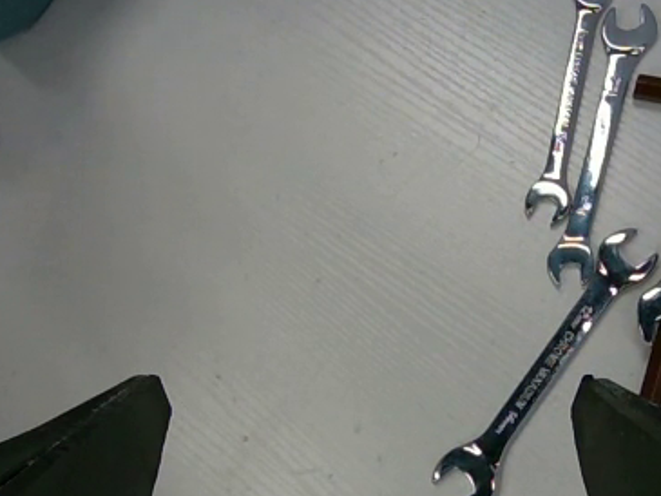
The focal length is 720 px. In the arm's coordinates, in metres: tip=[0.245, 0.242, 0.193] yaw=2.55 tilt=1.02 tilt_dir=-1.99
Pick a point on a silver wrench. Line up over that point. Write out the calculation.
Silver wrench: at (477, 458)
Spot straight below the gripper: (485, 394)
Gap right in the image ≈ -0.004 m
Gap up in the image ≈ -0.029 m
Image right, in the arm's axes = (cos(yaw), sin(yaw)) = (cos(2.55), sin(2.55)) = (-0.830, 0.558)
Image up, in the arm's axes = (-sin(yaw), cos(yaw)) = (-0.558, -0.830)
Move = gap right * image right + gap up * image up = -0.004 * (-0.830, 0.558) + (-0.029) * (-0.558, -0.830) = (0.020, 0.022) m
Target = tip + move = (0.245, 0.242) + (0.020, 0.022) = (0.265, 0.264) m
Length of the move = sqrt(0.020^2 + 0.022^2) = 0.030 m
Lined up already (within 0.02 m)? 0.030 >= 0.02, so no
